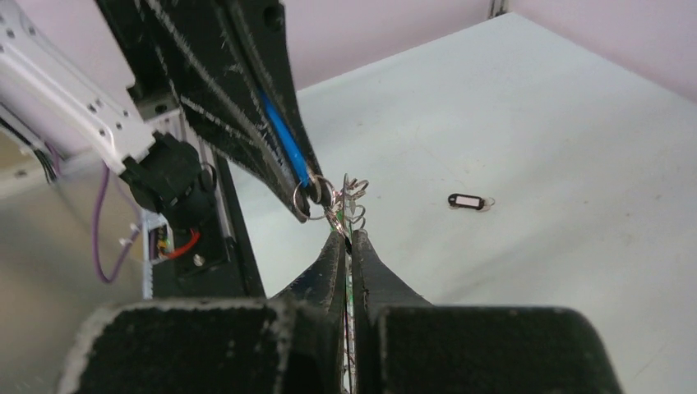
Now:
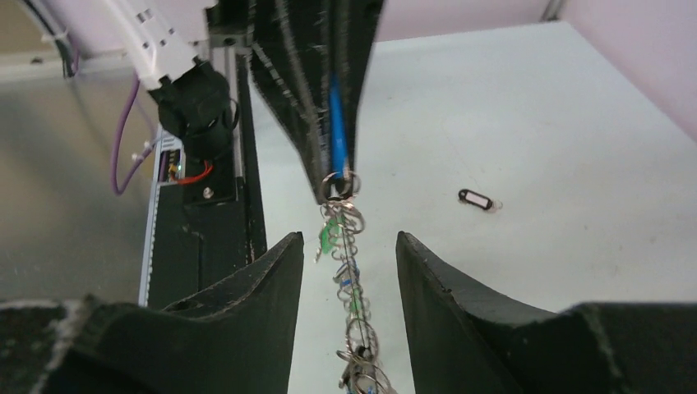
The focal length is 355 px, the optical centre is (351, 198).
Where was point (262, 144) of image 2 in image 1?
[245, 200]
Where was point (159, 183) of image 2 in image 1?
[151, 262]
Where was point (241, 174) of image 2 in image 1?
[229, 234]
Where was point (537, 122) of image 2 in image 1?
[510, 111]
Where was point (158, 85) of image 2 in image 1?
[123, 167]
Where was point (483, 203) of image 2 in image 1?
[475, 203]
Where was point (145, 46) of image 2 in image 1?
[102, 133]
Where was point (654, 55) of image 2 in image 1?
[604, 20]
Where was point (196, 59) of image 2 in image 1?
[157, 134]
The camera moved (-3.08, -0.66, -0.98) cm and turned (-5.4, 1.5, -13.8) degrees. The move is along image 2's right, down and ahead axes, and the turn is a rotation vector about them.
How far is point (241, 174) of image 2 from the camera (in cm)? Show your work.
Match in image 1: (229, 234)
Lens distortion: small
Corrected for the turn = (229, 234) rotated by (5.4, -1.5, 13.8) degrees = (218, 169)
Parallax in x = 218 − 241 = -23 px
Pixels from centre = 218 − 351 = -133 px
Depth = (focal length × move right − pixels from centre × move ahead) / parallax = (355 × (-3.08) − (-133) × (-0.98)) / (-23) = (-1093.4 − 130.34) / (-23) = -1223.74 / (-23) = 53.2 cm
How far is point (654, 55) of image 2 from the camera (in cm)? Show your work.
Match in image 1: (604, 20)
Lens distortion: small
Corrected for the turn = (604, 20) rotated by (5.4, -1.5, 13.8) degrees = (641, 48)
Parallax in x = 641 − 654 = -13 px
Pixels from centre = 641 − 351 = 290 px
Depth = (focal length × move right − pixels from centre × move ahead) / parallax = (355 × (-3.08) − 290 × (-0.98)) / (-13) = (-1093.4 − (-284.2)) / (-13) = -809.2 / (-13) = 62.2 cm
